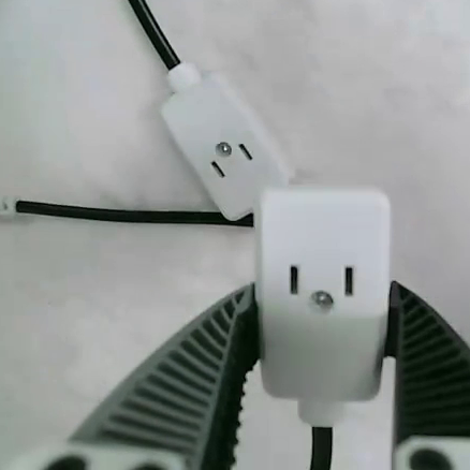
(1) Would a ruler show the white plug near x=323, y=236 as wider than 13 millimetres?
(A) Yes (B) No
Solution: A
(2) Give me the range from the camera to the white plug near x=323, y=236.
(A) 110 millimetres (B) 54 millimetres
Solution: A
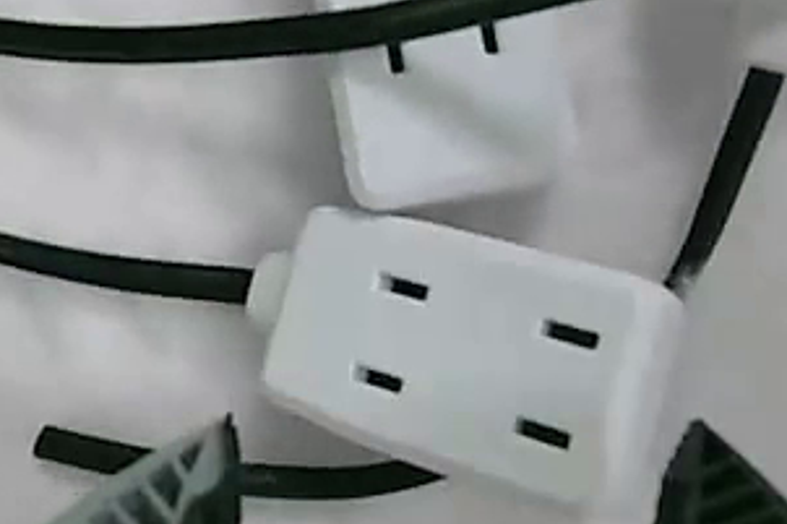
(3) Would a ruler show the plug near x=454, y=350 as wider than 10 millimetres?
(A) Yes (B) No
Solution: A
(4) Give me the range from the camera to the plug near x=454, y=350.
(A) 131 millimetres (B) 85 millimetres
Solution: A
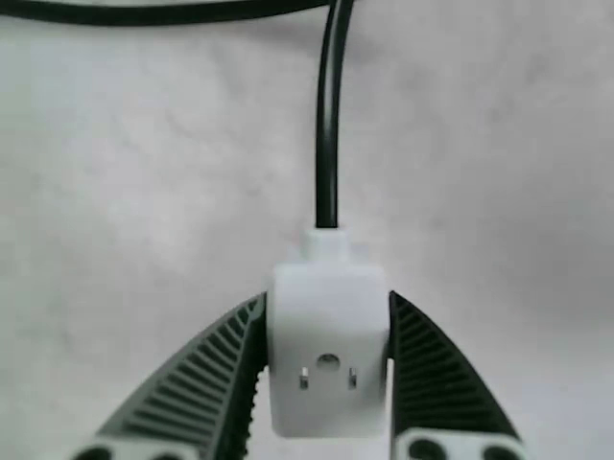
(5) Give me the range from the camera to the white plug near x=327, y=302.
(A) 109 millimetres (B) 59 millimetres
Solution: A
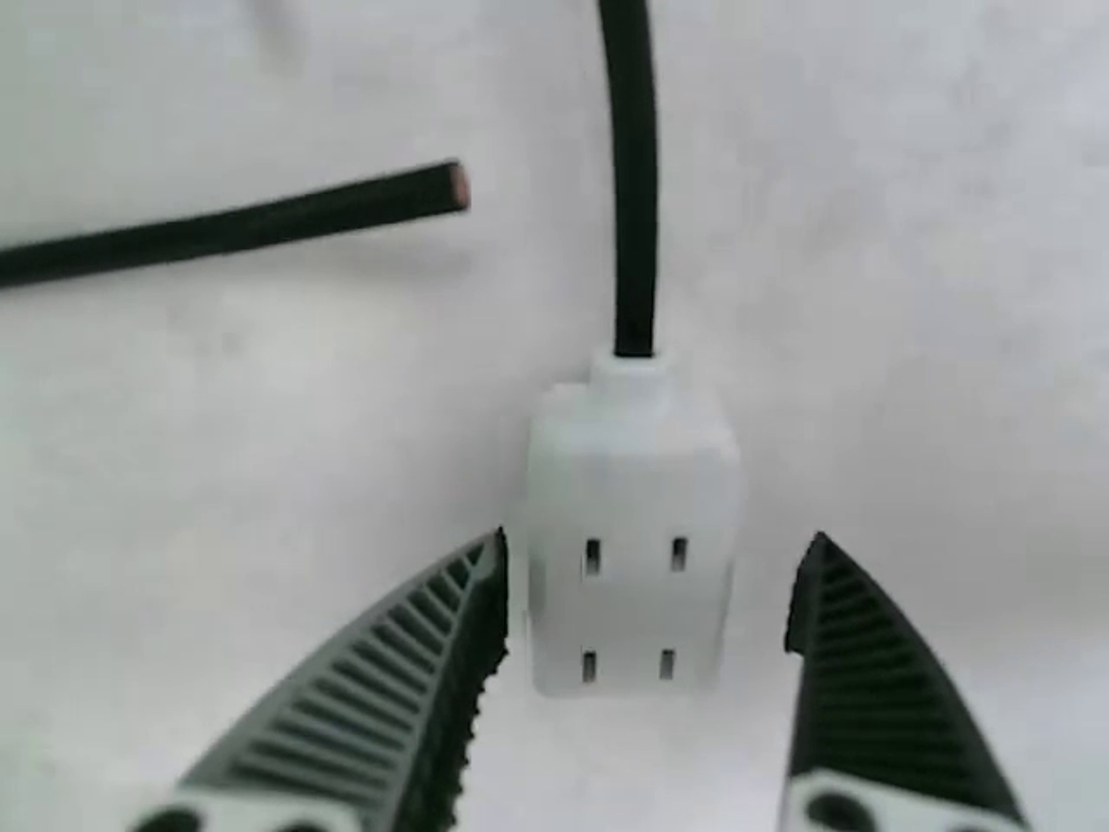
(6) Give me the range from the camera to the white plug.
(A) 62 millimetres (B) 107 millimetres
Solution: B
